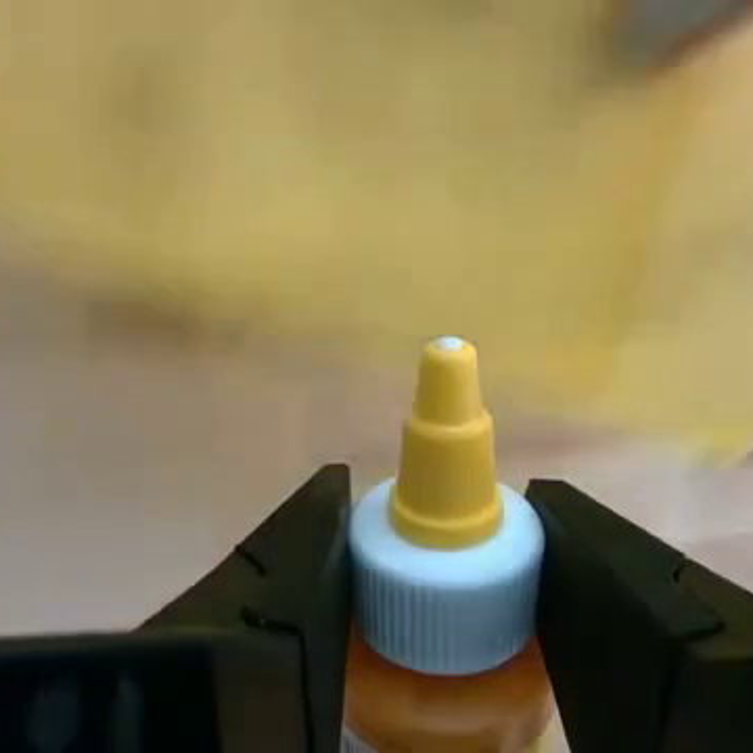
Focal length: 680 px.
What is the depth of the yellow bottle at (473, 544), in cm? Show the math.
Actual size ≈ 2.5 cm
Edges: (352, 544), (542, 544)
Size in the image = 542 - 352 = 190 px
Depth = focal length * actual size / size in the image = 680 * 2.5 / 190 = 8.9 cm
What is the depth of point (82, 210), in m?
0.20
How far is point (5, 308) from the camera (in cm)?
19.6
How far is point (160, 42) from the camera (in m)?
0.20
